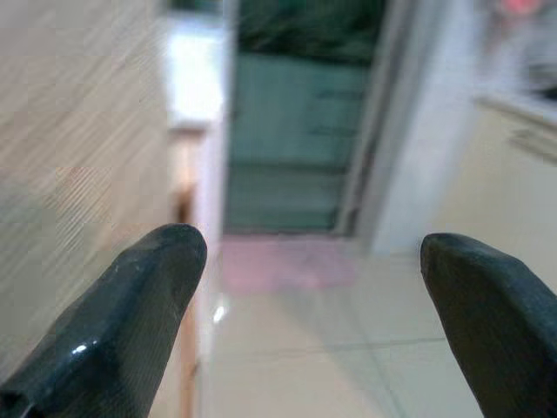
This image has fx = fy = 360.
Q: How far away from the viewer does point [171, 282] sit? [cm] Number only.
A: 7.8
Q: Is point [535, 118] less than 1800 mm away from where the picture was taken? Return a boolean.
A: true
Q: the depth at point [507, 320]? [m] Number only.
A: 0.065
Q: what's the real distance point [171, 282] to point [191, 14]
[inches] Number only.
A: 42.1
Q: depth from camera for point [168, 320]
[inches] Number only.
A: 3.1
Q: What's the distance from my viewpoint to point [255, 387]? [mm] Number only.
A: 945
